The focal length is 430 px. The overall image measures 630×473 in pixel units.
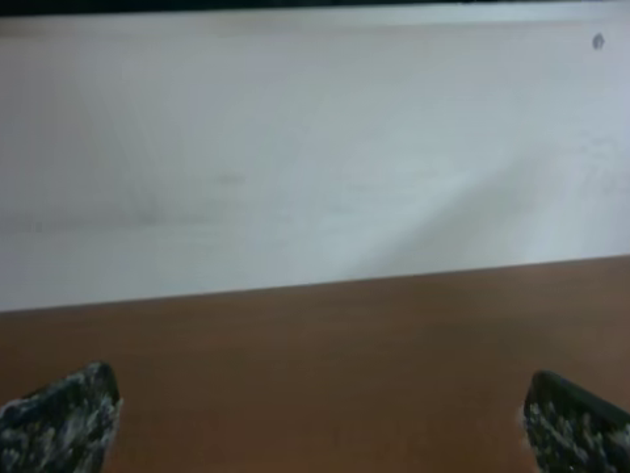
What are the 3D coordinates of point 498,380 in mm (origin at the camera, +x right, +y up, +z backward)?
(187, -146, -425)

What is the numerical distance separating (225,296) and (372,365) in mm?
273

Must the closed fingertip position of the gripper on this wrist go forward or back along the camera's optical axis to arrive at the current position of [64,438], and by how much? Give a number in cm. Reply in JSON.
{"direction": "back", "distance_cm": 1.8}

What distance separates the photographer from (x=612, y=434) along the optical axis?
68mm

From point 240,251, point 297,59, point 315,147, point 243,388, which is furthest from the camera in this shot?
point 240,251

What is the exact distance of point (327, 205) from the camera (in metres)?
0.62

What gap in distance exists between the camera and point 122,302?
0.64 meters

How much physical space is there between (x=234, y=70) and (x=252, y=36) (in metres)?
0.05

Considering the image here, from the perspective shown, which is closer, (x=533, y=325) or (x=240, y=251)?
(x=533, y=325)

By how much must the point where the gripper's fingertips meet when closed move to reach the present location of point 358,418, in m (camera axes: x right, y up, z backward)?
(0.038, -0.133, -0.294)

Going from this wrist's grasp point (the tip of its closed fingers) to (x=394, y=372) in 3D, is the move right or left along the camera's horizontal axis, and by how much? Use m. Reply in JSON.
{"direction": "right", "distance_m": 0.082}

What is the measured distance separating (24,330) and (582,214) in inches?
33.04

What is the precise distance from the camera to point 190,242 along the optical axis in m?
0.62

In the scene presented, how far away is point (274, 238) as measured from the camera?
633 millimetres

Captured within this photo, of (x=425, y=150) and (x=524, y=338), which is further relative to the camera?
(x=425, y=150)

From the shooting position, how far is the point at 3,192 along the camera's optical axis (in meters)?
0.58

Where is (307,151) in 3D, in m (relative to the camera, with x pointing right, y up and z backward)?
(-0.009, 0.118, -0.597)

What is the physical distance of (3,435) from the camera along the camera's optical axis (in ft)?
0.21

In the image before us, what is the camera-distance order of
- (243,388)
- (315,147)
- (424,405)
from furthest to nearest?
(315,147) → (243,388) → (424,405)

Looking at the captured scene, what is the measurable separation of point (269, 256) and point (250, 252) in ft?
0.10

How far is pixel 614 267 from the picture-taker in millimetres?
658

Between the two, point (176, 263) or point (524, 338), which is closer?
point (524, 338)

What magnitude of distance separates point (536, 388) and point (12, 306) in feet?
2.40

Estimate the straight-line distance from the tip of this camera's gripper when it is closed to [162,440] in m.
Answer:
0.35

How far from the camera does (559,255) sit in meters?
0.68

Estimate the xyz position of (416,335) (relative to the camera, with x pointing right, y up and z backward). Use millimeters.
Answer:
(124, -120, -512)

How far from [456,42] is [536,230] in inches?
12.44
